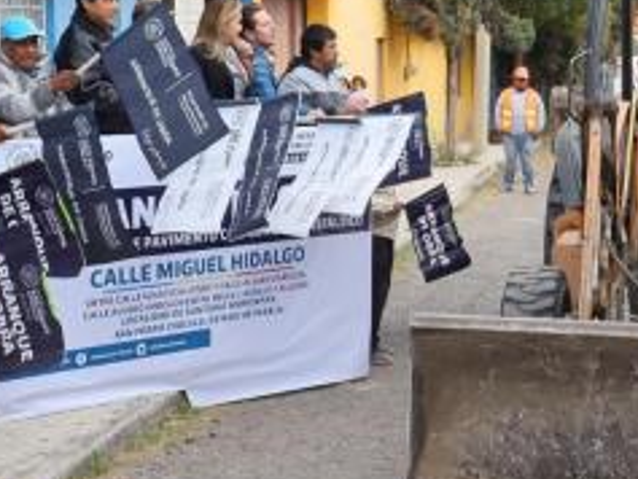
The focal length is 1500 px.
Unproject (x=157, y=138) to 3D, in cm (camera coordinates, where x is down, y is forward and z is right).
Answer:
(-50, 750, -80)

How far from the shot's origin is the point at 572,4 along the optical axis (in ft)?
99.1

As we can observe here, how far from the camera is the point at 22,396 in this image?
306 inches

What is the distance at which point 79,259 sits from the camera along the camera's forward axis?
7.83 metres

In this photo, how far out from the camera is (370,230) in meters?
8.94

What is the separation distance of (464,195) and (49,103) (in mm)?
12692

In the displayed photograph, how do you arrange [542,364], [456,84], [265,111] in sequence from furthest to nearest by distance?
[456,84] → [265,111] → [542,364]

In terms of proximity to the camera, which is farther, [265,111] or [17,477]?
[265,111]

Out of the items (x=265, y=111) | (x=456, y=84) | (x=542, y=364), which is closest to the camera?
(x=542, y=364)

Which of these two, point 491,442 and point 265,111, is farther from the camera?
point 265,111

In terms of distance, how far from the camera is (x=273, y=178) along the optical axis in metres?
8.37

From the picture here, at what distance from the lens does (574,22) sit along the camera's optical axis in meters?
31.5

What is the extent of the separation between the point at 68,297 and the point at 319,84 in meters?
2.45

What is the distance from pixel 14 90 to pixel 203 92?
109cm

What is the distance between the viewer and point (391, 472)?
7075mm

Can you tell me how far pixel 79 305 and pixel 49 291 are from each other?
0.28 metres

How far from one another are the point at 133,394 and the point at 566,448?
2.84m

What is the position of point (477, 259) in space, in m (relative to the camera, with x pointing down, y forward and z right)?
(0.19, 13.94, 1.48)

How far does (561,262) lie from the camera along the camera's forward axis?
7.96 metres

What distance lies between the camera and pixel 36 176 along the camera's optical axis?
7460mm

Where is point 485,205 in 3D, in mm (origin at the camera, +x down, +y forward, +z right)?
(-437, 19326, 2162)

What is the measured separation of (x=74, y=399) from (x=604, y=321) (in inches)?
113
